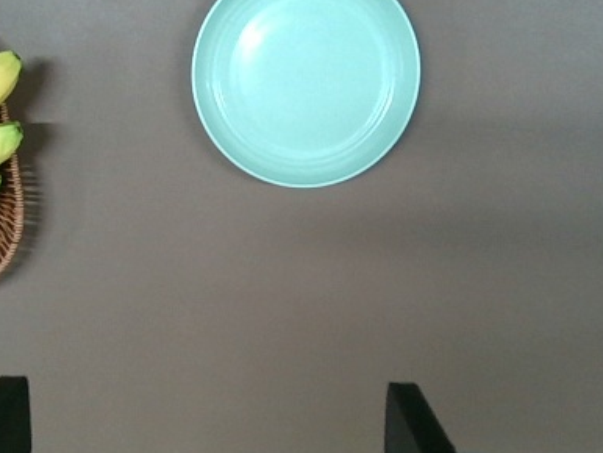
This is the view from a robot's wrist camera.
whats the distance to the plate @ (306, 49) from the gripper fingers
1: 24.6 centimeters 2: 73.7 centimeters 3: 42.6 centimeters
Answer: 3
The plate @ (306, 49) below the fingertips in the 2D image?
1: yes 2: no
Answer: 2
